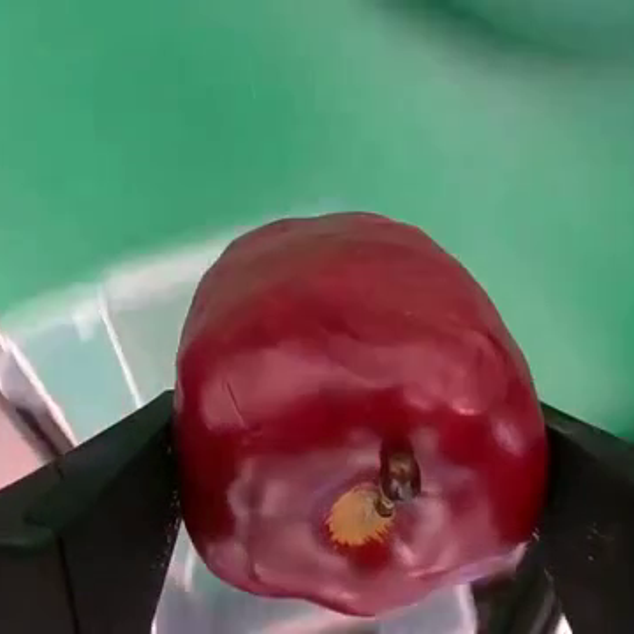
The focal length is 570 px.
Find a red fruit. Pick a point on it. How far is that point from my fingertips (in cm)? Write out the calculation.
Where the fingertips would meet: at (352, 419), depth: about 10.9 cm
Red fruit: at (358, 430), depth: about 7.6 cm
Forward = object depth - fingertip depth = 7.6 - 10.9 = -3.3 cm
Right of the fingertips: about -0.2 cm
Down from the fingertips: about -0.4 cm
Distance = sqrt(forward^2 + right^2 + down^2) = sqrt((-3.3)^2 + (-0.2)^2 + (-0.4)^2) = 3.3 cm
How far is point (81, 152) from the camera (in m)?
0.238
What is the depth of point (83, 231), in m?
0.251
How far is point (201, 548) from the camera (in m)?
0.085
